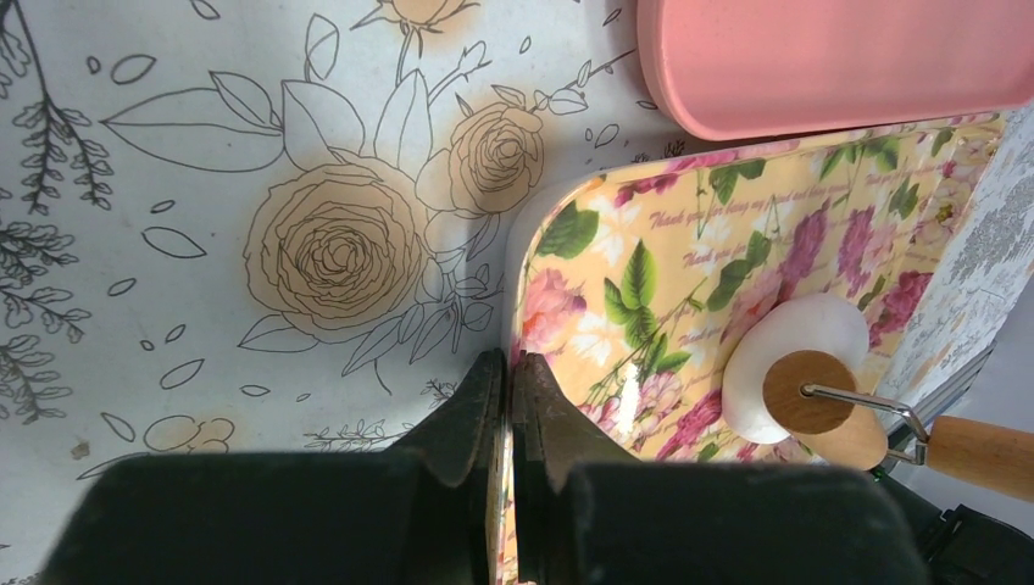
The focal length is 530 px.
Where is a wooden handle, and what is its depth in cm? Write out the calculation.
Location: (982, 451)
Opposite edges: (978, 484), (991, 425)
Span in pixels = sqrt((991 - 978)**2 + (484 - 425)**2) = 60 px
Actual span ~ 2.3 cm
Depth = focal length * actual span / span in pixels = 530 * 2.3 / 60 = 20.3 cm
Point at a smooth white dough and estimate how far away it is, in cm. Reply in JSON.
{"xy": [816, 322], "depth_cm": 22.0}
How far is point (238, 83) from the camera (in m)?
0.087
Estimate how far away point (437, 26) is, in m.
0.101
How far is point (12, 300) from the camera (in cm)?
8.3
